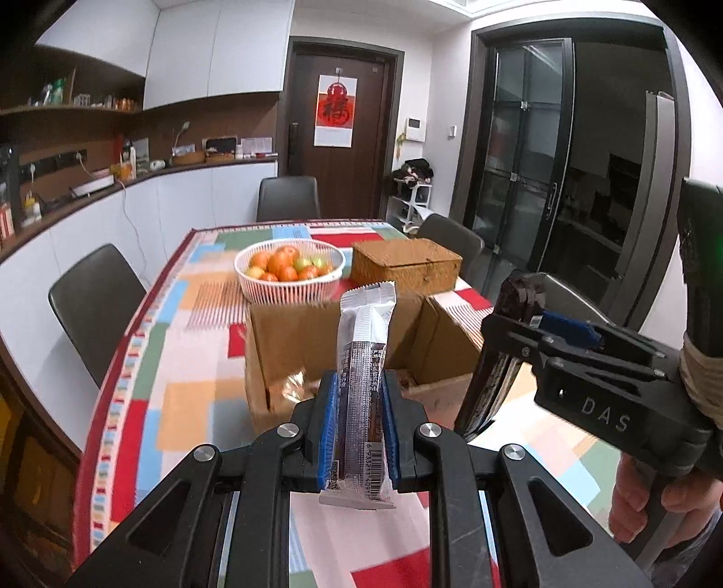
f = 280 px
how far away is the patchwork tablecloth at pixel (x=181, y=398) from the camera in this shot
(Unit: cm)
Around 34.5 centimeters.
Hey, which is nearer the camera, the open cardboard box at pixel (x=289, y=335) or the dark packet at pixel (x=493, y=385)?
The dark packet.
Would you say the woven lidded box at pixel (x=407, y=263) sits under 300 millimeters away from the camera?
No.
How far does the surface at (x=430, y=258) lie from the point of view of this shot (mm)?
Around 646 millimeters.
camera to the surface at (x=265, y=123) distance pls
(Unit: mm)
Around 1686 millimeters.
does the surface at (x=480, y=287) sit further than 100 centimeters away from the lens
Yes.
